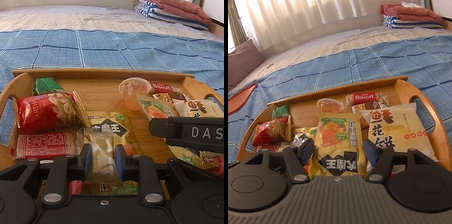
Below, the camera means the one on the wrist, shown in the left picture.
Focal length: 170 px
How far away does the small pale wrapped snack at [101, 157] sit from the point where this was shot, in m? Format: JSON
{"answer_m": 0.140}
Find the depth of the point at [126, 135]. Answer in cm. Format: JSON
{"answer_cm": 20.6}
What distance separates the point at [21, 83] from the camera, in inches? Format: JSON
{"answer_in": 9.1}
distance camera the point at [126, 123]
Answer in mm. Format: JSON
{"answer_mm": 223}
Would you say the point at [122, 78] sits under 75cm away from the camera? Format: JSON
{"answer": true}
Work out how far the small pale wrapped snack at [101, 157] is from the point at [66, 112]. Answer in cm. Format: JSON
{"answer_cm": 7.4}
